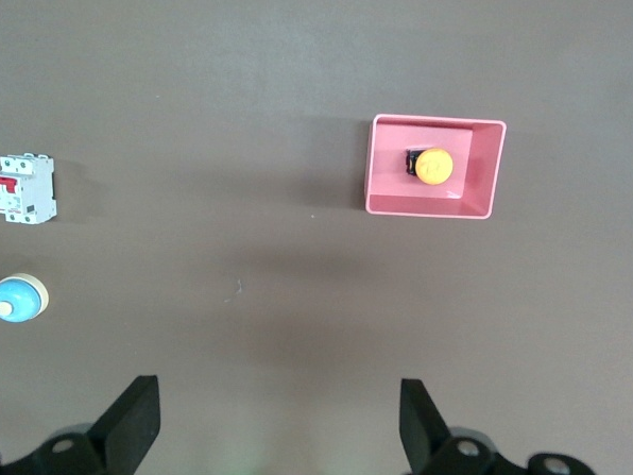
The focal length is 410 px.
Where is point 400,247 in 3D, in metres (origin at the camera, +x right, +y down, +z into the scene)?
(0.113, 0.013, 0.555)

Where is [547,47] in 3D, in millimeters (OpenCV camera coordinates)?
(273, -225, 487)

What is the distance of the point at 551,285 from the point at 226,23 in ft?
1.791

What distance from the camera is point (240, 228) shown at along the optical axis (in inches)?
21.25

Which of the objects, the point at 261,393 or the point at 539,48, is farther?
the point at 261,393

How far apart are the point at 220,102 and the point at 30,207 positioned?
0.843 ft

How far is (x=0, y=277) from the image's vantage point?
0.549m

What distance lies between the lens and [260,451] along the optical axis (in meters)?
0.648

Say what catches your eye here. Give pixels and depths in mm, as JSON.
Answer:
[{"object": "yellow button", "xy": [432, 167], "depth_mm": 442}, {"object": "pink-red box", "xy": [424, 204], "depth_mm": 507}]

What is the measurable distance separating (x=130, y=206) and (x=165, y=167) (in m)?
0.071

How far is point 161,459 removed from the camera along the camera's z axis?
2.121 feet

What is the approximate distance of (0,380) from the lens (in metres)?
0.596

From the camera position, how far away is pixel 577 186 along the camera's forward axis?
1.766 ft

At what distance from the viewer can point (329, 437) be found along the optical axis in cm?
64.3

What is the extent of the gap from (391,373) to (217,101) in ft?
1.475

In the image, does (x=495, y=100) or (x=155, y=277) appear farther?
(x=155, y=277)

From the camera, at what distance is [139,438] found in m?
0.132
